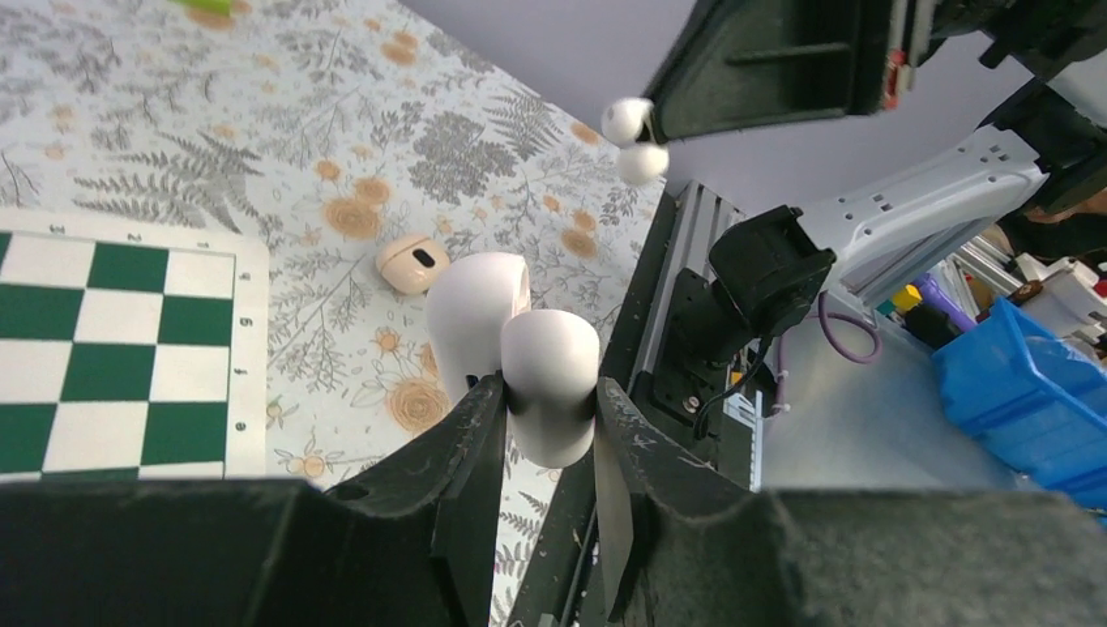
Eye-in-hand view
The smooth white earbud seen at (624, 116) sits 18 cm from the camera.
